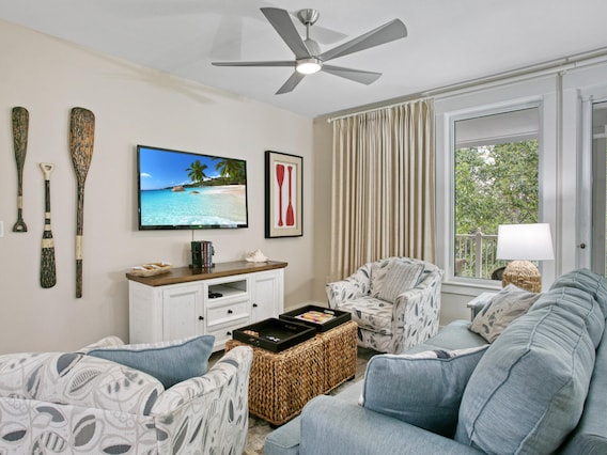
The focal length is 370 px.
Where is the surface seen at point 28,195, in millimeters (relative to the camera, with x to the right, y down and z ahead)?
(-1967, -226, 2562)

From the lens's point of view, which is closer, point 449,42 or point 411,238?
point 449,42

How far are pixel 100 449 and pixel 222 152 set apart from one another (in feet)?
10.6

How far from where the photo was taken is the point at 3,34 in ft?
8.00

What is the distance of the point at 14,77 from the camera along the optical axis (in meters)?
2.50

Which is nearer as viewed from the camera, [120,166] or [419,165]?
[120,166]

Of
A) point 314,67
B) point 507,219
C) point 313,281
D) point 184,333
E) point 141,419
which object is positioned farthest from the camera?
point 313,281

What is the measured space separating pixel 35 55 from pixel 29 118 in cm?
46

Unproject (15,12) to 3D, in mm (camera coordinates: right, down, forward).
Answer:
(-1886, -1410, 2344)

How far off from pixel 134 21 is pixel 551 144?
351 cm

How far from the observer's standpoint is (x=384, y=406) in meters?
1.06

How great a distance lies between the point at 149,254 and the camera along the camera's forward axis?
3.24 meters

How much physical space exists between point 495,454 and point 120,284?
2958 millimetres

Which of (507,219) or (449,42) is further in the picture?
(507,219)

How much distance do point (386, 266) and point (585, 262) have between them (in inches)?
65.1

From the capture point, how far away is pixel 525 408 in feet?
2.64

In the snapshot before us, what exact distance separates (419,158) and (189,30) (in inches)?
99.8

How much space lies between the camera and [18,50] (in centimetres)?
250

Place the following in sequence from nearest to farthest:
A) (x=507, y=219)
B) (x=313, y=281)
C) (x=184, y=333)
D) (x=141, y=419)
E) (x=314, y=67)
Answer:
(x=141, y=419), (x=314, y=67), (x=184, y=333), (x=507, y=219), (x=313, y=281)

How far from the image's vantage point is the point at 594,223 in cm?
326

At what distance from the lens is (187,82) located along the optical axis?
3500 millimetres

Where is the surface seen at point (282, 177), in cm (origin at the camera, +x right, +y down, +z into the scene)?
(-26, -60, 445)

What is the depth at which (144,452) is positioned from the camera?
885 mm
